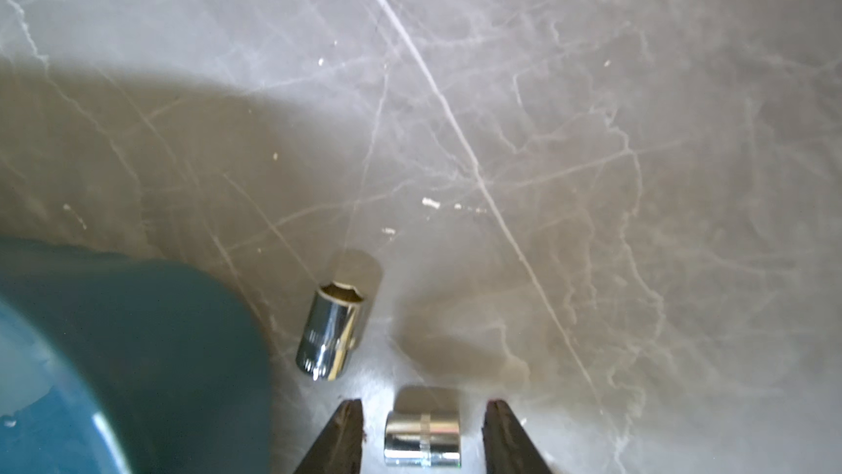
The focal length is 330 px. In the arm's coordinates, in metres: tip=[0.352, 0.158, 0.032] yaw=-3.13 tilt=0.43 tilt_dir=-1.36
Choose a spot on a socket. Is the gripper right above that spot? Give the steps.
Socket: at (423, 438)
Where the gripper would land: (421, 374)
Error right in the image ≈ 0.001 m
Error up in the image ≈ -0.018 m
Image right, in the arm's axes = (cos(yaw), sin(yaw)) = (cos(-3.13), sin(-3.13)) = (-1.000, -0.012)
Image up, in the arm's axes = (-sin(yaw), cos(yaw)) = (0.012, -1.000)
Move = error right · image right + error up · image up = 0.001 · (-1.000, -0.012) + (-0.018) · (0.012, -1.000) = (-0.001, 0.018) m
Target = tip + move = (0.352, 0.158) + (-0.001, 0.018) = (0.351, 0.176) m
Length of the move = √((-0.001)² + 0.018²) = 0.018 m
Lined up (within 0.02 m)? 0.018 < 0.02, so yes
